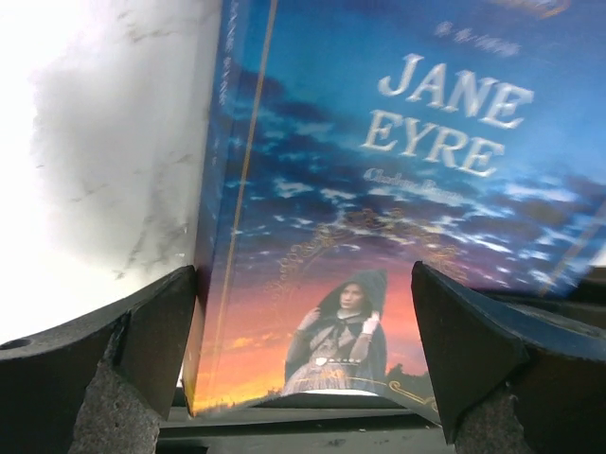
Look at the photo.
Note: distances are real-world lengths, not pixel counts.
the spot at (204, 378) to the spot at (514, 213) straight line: 145 mm.
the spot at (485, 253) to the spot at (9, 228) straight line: 179 mm.
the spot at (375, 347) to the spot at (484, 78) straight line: 131 mm.
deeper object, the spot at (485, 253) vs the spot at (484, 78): The spot at (485, 253).
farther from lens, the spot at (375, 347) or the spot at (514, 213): The spot at (375, 347).
